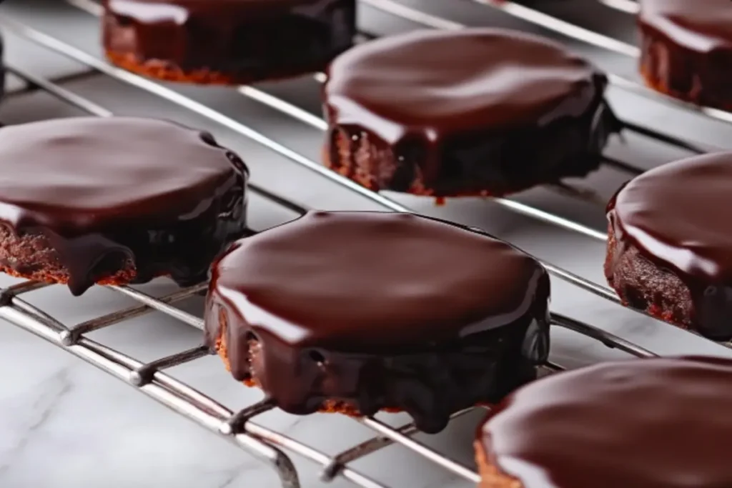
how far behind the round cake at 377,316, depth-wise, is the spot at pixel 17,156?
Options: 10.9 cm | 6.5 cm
6.5 cm
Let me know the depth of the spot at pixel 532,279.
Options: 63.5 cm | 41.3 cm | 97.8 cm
41.3 cm
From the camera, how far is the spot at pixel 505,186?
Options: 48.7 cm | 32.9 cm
48.7 cm
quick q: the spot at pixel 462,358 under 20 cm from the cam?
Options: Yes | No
No
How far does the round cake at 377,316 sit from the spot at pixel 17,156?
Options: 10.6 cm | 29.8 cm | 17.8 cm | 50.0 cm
10.6 cm
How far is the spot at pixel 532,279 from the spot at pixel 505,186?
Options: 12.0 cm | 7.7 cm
7.7 cm
